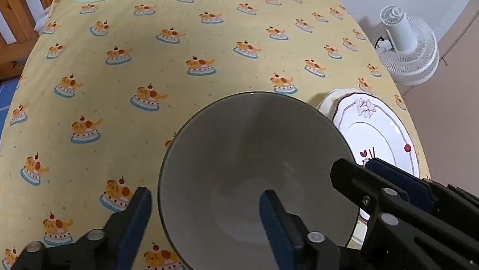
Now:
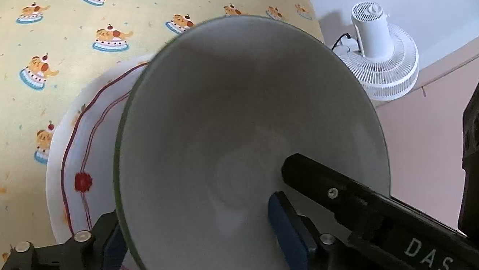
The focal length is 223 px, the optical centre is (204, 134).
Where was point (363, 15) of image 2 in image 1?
[389, 19]
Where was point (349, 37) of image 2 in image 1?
[383, 39]
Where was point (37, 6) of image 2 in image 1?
[200, 59]
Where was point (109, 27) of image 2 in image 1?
[275, 75]
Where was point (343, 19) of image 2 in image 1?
[370, 23]
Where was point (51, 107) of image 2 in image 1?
hidden
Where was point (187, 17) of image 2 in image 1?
[312, 60]
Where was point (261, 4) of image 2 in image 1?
[338, 37]
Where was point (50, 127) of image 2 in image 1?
hidden
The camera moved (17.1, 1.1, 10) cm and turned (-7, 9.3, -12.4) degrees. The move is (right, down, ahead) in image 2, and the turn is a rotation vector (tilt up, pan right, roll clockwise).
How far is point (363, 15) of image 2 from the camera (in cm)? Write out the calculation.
Match in image 1: (389, 19)
Lens distortion: too large to triangulate
Estimated depth ≈ 39.5 cm
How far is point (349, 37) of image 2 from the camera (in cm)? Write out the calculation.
Match in image 1: (383, 39)
Lens distortion: too large to triangulate
Estimated depth ≈ 47.8 cm
